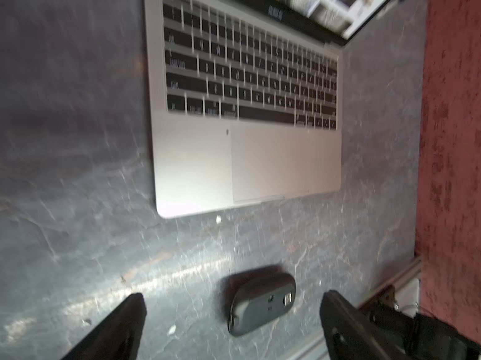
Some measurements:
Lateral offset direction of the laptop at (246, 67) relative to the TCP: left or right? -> right
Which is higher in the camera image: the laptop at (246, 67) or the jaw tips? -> the laptop at (246, 67)
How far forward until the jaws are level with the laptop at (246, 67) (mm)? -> 208 mm
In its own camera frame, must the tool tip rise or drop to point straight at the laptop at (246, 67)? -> up
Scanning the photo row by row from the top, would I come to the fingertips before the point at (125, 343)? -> yes
